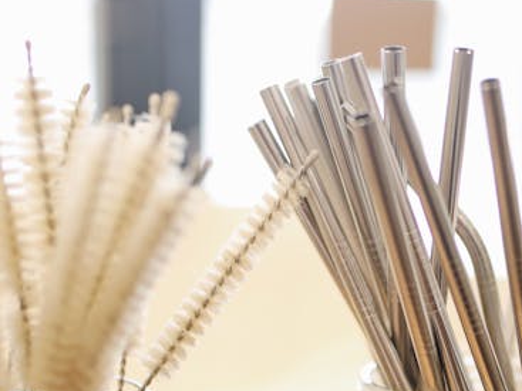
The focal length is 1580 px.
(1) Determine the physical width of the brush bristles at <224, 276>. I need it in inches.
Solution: about 0.3 inches
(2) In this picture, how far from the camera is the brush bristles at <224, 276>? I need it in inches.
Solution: about 17.8 inches
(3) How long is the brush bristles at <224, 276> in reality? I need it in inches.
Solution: about 3.1 inches
